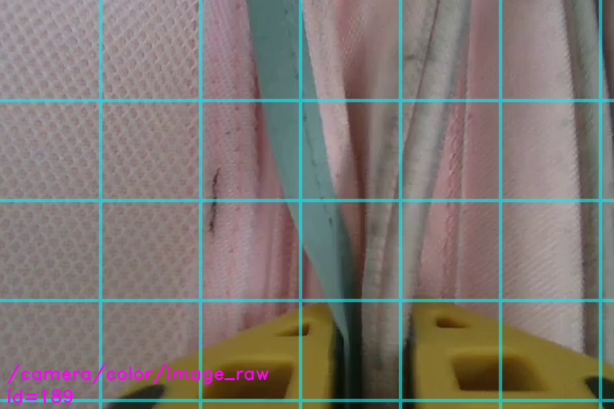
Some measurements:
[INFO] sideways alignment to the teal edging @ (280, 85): Left: 15 mm.
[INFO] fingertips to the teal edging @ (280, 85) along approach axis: 11 mm.
